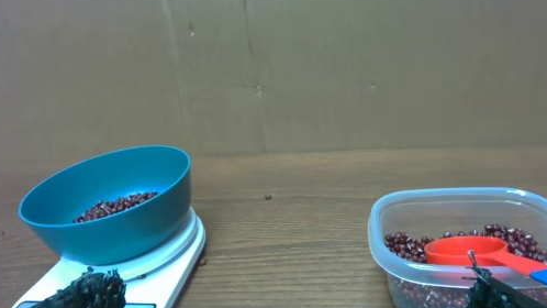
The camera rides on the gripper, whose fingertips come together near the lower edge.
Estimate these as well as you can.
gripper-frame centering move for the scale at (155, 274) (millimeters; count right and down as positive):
-142, 174
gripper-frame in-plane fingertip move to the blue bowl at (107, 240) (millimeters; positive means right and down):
-171, 123
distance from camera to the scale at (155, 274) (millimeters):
349
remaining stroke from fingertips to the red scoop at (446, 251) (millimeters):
161
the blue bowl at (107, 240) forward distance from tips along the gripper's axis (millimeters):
185
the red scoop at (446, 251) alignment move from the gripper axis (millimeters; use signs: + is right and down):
119, 114
